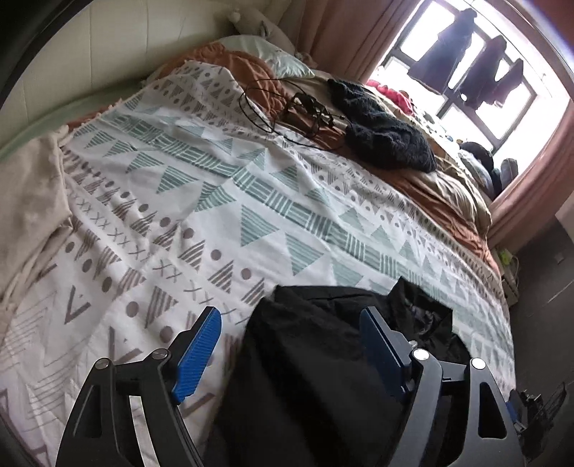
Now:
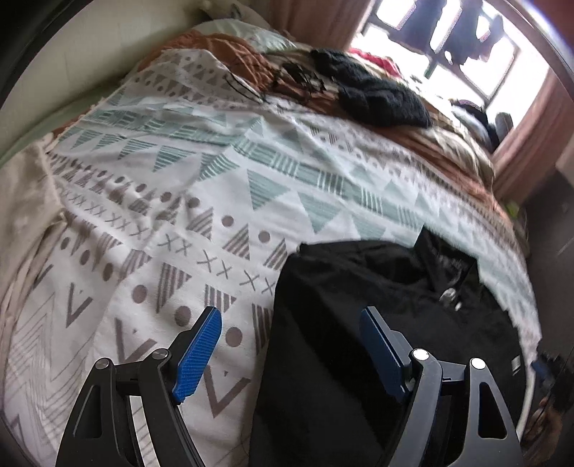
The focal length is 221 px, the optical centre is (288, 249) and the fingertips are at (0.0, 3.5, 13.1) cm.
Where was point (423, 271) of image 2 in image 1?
[391, 321]
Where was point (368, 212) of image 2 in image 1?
[349, 258]
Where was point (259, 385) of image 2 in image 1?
[220, 402]
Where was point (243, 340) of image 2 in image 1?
[214, 362]
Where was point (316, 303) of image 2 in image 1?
[279, 343]
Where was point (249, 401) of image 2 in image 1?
[210, 414]
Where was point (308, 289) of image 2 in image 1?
[273, 329]
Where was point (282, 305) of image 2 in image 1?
[250, 339]
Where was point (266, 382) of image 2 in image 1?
[227, 403]
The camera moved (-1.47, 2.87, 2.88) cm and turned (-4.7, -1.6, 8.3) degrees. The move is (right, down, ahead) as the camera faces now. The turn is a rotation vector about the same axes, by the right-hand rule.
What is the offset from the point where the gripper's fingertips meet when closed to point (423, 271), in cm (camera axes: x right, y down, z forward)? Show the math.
Same point in image 1: (391, 321)
Lens distortion: too large to triangulate
Depth ~ 25.2 cm
Right of the camera ~ 17.9 cm
Down from the camera ~ 2.8 cm
From the fingertips = (right, down, depth) - fingertips = (17.9, 2.8, 25.2) - (0.0, 3.5, 13.1) = (17.9, -0.7, 12.1) cm
Would the fingertips close on that exact spot? no
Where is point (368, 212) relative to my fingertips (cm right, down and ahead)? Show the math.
Same point in image 1: (349, 258)
Lens distortion: too large to triangulate
Depth ~ 33.2 cm
Right of the camera ~ 12.7 cm
Down from the camera ~ -5.9 cm
From the fingertips = (right, down, depth) - fingertips = (12.7, -5.9, 33.2) - (0.0, 3.5, 13.1) = (12.7, -9.4, 20.1) cm
Would the fingertips close on that exact spot? no
